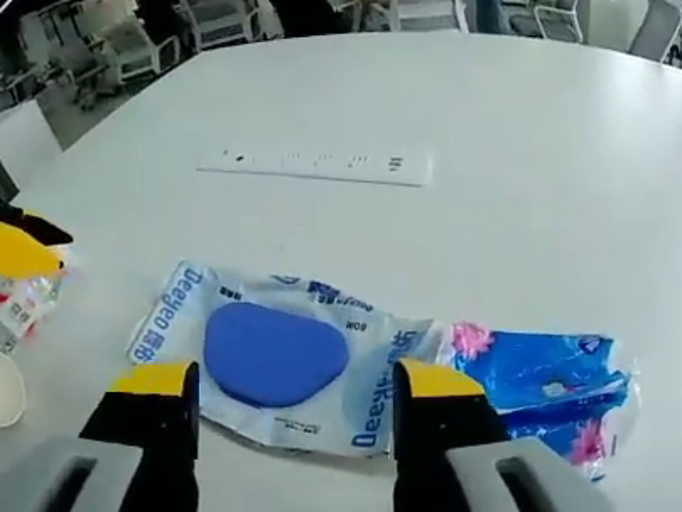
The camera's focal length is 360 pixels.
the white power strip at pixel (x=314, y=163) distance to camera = 40.2 centimeters
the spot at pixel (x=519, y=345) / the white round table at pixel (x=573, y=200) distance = 18.4 centimeters
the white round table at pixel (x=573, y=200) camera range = 30.7 centimeters
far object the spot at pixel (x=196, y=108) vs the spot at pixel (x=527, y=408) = the spot at pixel (x=196, y=108)
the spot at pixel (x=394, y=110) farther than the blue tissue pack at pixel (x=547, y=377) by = 27.0 centimeters
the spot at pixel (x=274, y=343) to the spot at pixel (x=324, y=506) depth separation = 6.8 centimeters
